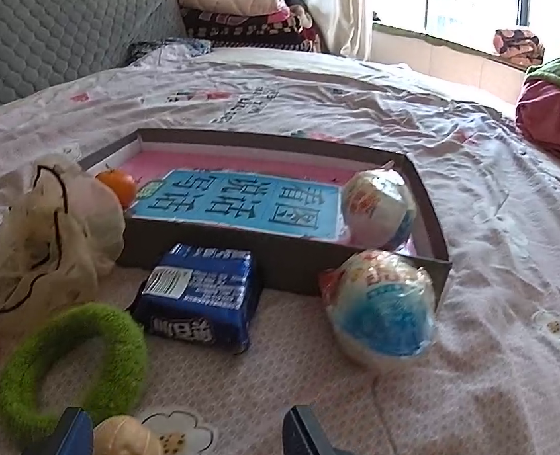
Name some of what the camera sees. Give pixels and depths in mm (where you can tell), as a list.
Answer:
- tray (432, 238): 273 mm
- blue packet (200, 297): 190 mm
- small orange (118, 185)
- wrapped egg (382, 311): 162 mm

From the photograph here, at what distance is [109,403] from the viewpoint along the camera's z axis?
0.449 ft

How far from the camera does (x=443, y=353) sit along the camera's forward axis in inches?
7.92

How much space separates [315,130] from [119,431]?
1.649 feet

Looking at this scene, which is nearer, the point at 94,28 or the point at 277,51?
the point at 94,28

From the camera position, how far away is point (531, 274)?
302mm

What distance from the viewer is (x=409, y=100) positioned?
85.9 centimetres

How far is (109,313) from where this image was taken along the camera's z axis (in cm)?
16.6

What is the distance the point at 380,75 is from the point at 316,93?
657 mm

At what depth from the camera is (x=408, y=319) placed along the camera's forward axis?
160mm

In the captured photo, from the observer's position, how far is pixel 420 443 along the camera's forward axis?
0.151 m

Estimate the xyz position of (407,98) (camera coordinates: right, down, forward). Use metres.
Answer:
(0.297, -0.300, 0.866)

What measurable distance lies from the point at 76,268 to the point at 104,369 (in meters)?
0.068

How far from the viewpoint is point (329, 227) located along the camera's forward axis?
0.310 meters

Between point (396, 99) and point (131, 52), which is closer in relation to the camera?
point (396, 99)

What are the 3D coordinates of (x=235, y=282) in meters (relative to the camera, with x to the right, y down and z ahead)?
(-0.022, 0.027, 0.199)

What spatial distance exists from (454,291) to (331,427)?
144 mm

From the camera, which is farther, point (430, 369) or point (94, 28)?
point (94, 28)
